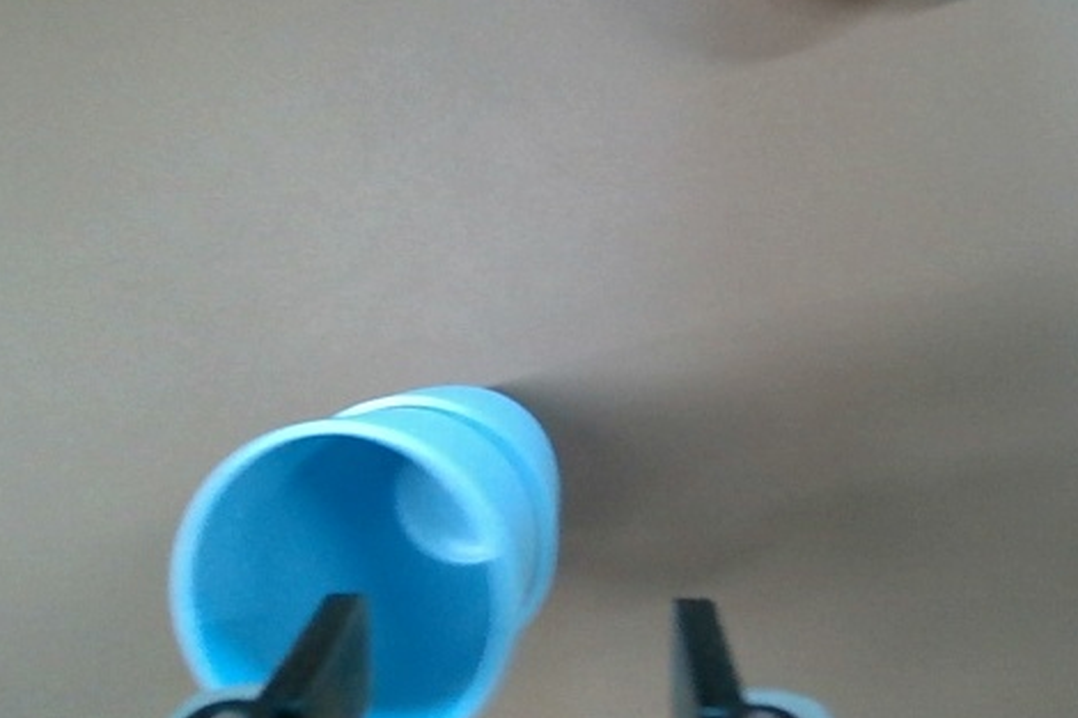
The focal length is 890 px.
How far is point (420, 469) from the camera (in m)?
0.30
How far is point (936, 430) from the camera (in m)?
0.34
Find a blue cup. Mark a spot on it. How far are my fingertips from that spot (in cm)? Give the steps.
Where the fingertips would meet: at (525, 645), depth ~ 16.4 cm
Blue cup: at (411, 501), depth ~ 30.2 cm
Ahead = object depth - fingertip depth = 30.2 - 16.4 = 13.8 cm
Right of the fingertips ~ -4.8 cm
Down from the fingertips ~ 0.1 cm
Total distance = sqrt(ahead**2 + right**2 + down**2) = sqrt(13.8**2 + (-4.8)**2 + 0.1**2) = 14.6 cm
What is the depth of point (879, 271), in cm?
33.8
